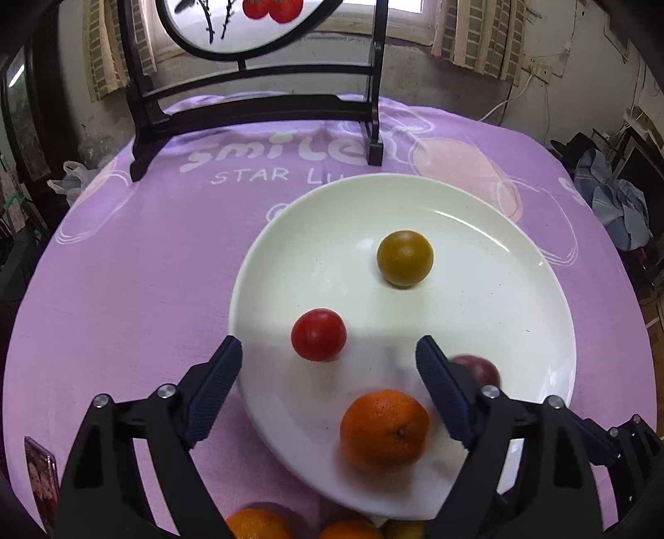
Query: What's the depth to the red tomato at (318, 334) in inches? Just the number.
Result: 5.2
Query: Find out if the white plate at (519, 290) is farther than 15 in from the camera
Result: No
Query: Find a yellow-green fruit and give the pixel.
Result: (405, 258)
